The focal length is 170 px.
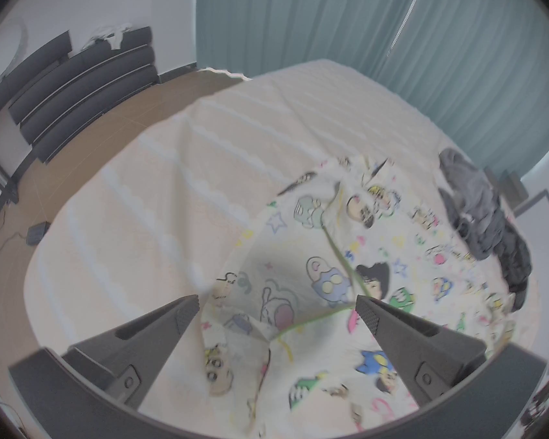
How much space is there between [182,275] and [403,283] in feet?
0.807

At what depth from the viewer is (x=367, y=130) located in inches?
13.19

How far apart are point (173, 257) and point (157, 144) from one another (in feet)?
0.586

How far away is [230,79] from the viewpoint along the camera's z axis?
4.185 feet

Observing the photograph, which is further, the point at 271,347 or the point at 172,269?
the point at 172,269

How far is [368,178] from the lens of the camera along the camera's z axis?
9.87 inches

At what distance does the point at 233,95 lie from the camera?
1.002ft

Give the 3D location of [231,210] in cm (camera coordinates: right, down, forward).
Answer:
(-4.7, -1.0, 18.0)

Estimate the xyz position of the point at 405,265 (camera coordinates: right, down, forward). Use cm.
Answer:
(17.7, 6.3, 18.8)

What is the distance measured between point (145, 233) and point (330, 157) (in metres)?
0.270

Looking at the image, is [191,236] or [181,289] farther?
[191,236]

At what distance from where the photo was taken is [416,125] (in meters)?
0.490

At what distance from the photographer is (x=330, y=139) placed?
28.1 cm

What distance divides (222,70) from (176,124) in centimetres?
175.3

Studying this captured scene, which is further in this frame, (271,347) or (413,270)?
(413,270)

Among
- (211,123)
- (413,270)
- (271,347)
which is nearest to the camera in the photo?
(271,347)

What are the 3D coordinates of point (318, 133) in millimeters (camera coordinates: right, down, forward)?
(82, -159, 283)

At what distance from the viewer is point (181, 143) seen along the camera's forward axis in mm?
212

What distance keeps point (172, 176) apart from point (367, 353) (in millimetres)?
289

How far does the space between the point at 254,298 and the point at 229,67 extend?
1954mm

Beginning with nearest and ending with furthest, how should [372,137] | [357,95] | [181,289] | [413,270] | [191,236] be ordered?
[181,289] → [191,236] → [413,270] → [372,137] → [357,95]

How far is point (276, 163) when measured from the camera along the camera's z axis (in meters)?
0.225

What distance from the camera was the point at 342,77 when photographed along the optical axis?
1.825 ft
